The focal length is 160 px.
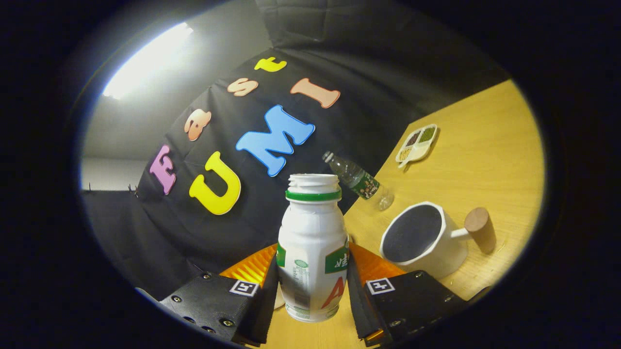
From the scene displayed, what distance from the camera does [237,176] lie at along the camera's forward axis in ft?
2.358

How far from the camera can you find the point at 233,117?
2.449 ft

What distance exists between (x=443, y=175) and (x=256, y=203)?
2.361 ft

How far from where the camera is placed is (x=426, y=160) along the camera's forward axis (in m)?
0.339

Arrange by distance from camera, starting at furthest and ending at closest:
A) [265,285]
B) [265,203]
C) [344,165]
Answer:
1. [265,203]
2. [344,165]
3. [265,285]

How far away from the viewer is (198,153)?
2.383 feet

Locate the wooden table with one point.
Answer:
(484, 146)

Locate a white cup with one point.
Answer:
(422, 240)

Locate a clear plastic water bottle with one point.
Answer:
(361, 181)

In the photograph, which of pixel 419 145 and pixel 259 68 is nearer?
pixel 419 145

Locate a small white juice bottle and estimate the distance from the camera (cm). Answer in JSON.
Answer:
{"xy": [313, 252], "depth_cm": 8.8}

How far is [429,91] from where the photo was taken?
0.541 meters

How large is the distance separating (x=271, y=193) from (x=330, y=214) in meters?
0.657

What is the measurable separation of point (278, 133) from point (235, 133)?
0.799 ft

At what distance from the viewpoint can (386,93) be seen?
716mm

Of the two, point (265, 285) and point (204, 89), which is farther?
point (204, 89)

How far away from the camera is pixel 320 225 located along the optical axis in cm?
9.2

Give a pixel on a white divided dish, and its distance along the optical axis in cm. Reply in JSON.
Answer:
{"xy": [416, 143], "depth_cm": 42.1}

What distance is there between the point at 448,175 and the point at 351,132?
1.927 feet

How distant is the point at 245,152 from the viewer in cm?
73.2

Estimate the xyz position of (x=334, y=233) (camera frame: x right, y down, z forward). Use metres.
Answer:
(0.012, 0.038, 0.094)

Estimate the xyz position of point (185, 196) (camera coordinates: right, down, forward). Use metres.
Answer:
(-0.760, 0.103, 0.690)
